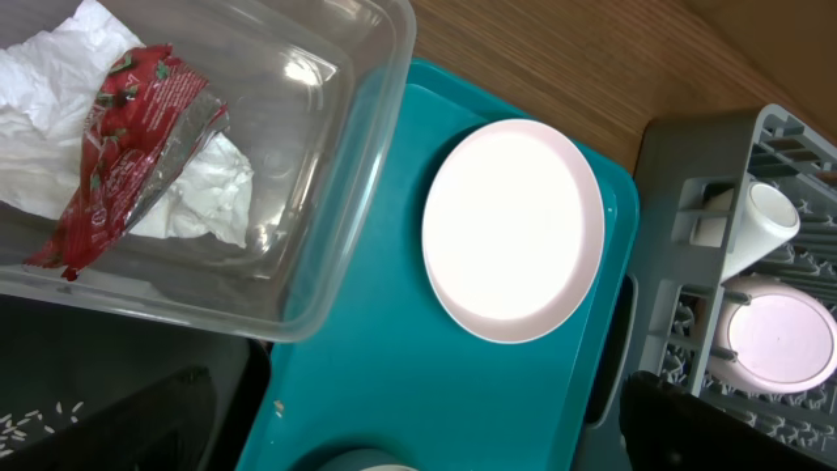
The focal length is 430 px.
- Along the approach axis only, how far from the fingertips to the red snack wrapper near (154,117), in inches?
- About 5.7 inches.
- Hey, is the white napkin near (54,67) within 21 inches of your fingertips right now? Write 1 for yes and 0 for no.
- 1
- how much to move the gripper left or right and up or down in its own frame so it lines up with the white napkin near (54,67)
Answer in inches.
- It's 7.4 inches to the left and 2.2 inches up.
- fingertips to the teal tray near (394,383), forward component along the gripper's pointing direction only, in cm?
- The teal tray near (394,383) is 18.4 centimetres ahead.
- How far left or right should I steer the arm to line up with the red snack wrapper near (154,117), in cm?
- 13.3 centimetres to the left.
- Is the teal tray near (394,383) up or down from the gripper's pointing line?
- To aim directly at the teal tray near (394,383), the end effector must shift, in its own frame, down.
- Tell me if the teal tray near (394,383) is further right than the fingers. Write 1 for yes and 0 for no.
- 0
